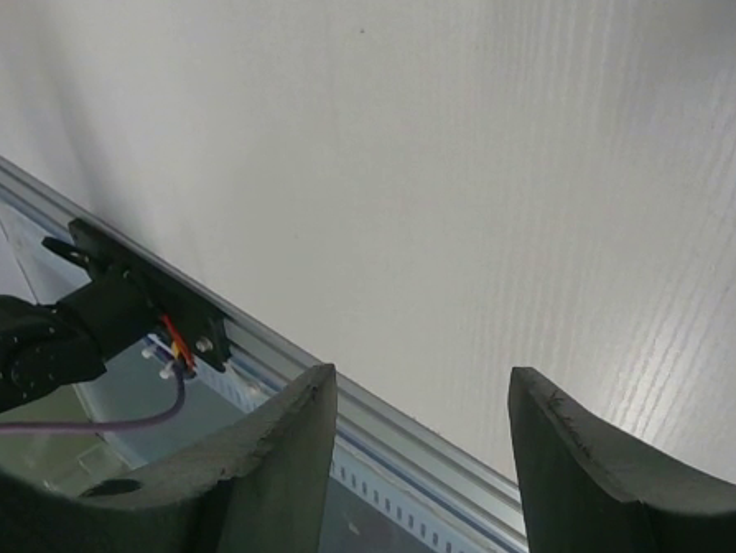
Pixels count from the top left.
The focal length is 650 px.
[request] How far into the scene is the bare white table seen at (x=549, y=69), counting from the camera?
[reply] 23.5 centimetres
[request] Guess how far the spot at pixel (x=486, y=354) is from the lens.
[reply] 34.9 centimetres
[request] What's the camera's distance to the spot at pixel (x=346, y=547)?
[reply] 62.4 centimetres
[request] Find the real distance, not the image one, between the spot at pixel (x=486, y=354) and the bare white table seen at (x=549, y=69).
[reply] 16.9 centimetres
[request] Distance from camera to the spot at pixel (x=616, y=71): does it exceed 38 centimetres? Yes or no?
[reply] no
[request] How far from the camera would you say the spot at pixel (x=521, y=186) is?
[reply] 27.3 centimetres
